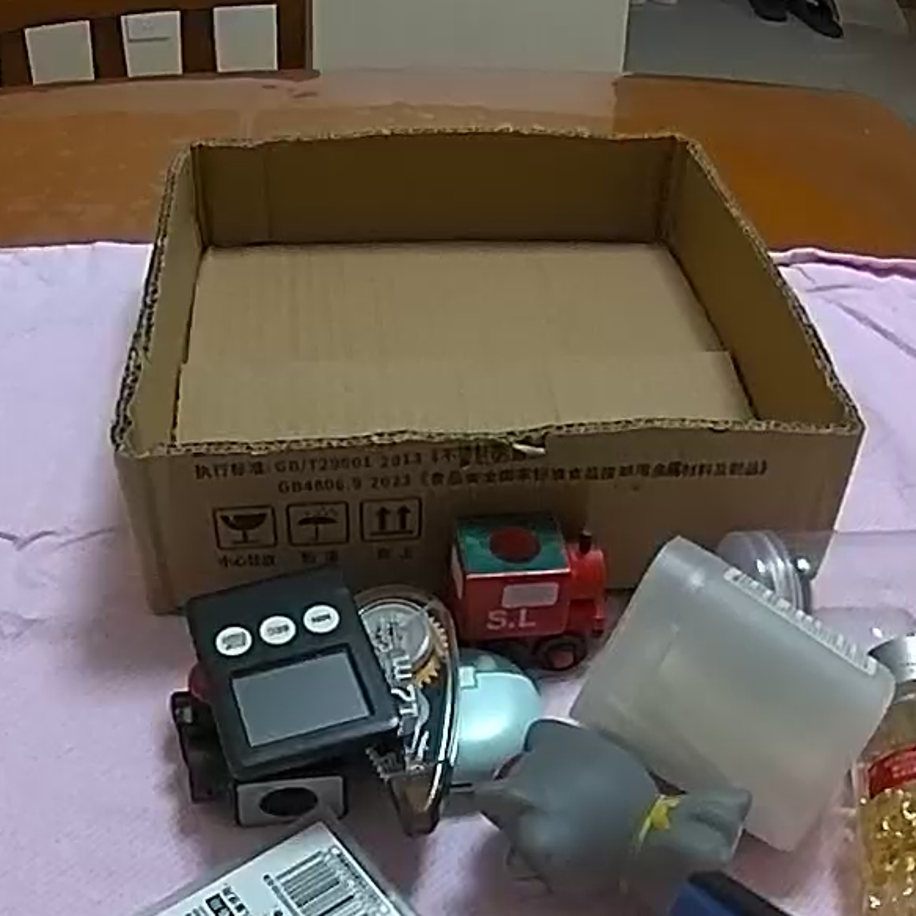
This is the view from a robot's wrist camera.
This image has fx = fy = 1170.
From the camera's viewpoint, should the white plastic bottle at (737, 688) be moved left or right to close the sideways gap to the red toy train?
left
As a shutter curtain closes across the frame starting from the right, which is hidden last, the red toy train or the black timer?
the black timer
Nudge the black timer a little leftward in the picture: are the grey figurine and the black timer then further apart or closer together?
further apart
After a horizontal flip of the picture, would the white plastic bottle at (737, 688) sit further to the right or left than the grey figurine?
left
